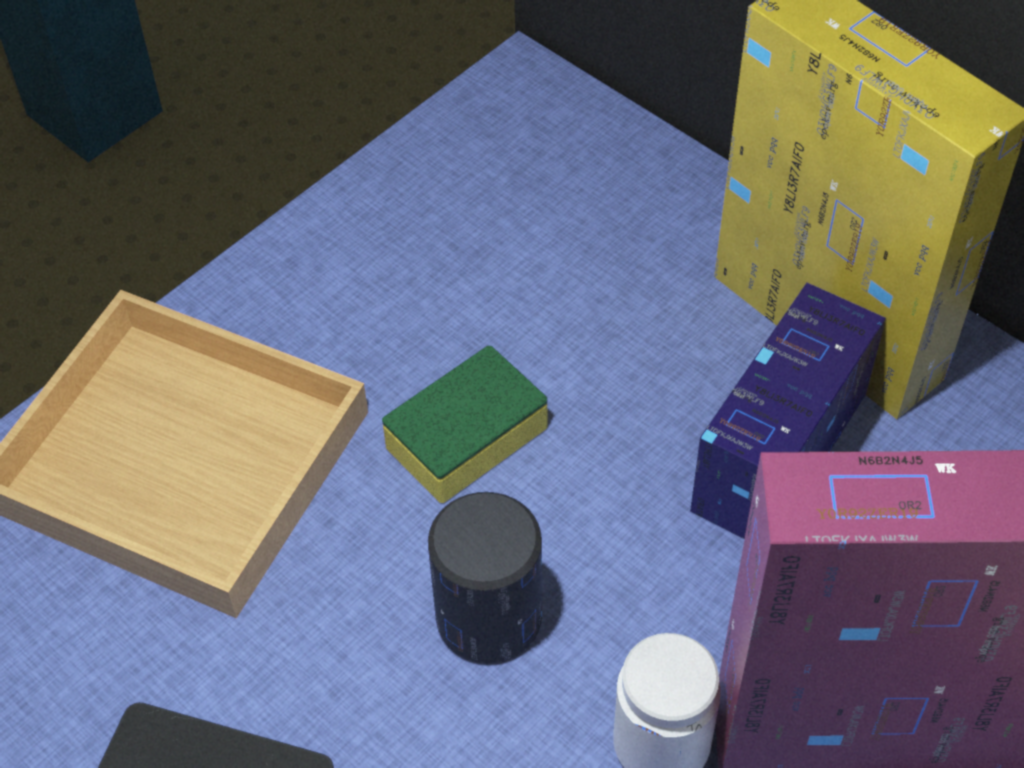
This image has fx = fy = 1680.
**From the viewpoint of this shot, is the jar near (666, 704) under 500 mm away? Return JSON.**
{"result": false}

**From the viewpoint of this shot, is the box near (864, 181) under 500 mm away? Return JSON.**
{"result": false}

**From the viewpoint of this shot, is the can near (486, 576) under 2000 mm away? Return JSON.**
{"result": true}

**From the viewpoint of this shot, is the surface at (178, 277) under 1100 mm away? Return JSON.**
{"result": false}

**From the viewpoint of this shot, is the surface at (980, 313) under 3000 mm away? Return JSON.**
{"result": true}

